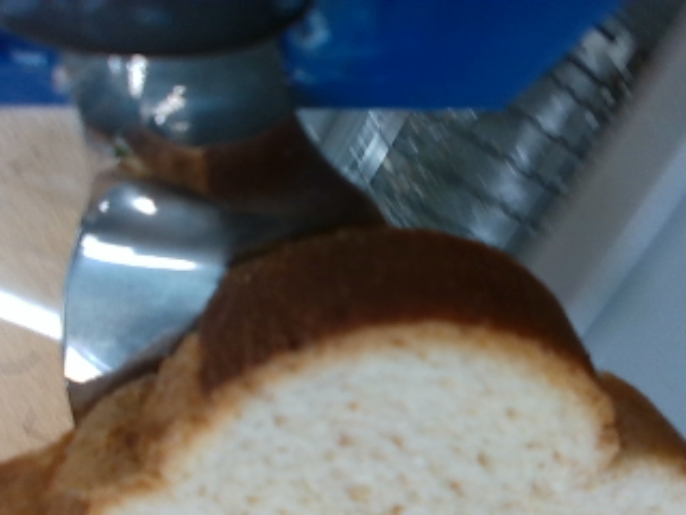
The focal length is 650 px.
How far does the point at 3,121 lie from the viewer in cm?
36.0

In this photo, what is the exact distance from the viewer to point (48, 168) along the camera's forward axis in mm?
376

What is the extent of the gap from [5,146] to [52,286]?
0.299 ft

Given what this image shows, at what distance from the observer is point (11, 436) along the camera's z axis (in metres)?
0.46

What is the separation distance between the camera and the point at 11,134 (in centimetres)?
36.4

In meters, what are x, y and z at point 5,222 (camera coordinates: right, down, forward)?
(-0.203, -0.019, 0.386)

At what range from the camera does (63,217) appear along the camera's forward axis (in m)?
0.39

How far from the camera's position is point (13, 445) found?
1.512 ft

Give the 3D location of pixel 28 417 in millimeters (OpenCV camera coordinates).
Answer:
(-222, 111, 451)

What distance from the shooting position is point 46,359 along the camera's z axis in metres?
0.43

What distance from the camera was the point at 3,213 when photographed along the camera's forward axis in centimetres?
38.3

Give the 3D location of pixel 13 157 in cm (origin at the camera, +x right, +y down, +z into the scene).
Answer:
(-19.0, -5.4, 37.0)

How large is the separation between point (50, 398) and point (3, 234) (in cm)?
12.3

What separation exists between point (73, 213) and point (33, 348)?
4.02 inches

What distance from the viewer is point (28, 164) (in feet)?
1.23
